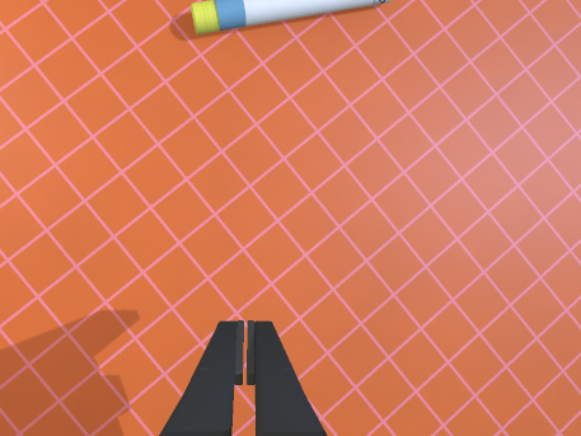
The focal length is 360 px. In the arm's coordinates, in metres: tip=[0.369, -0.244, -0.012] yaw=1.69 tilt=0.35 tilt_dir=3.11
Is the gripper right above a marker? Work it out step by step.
Marker: pixel (299, 1)
Spot straight below the gripper: (239, 287)
Error right in the image: about 0.026 m
Error up in the image: about 0.141 m
Image right, in the arm's axes = (cos(yaw), sin(yaw)) = (cos(1.69), sin(1.69)) = (-0.119, 0.993)
Image up, in the arm's axes = (-sin(yaw), cos(yaw)) = (-0.993, -0.119)
Move = error right * image right + error up * image up = 0.026 * (-0.119, 0.993) + 0.141 * (-0.993, -0.119) = (-0.143, 0.009) m
Target = tip + move = (0.369, -0.244) + (-0.143, 0.009) = (0.226, -0.235) m
Length of the move = sqrt((-0.143)^2 + 0.009^2) = 0.143 m
Lined up (within 0.02 m)? 0.143 >= 0.02, so no
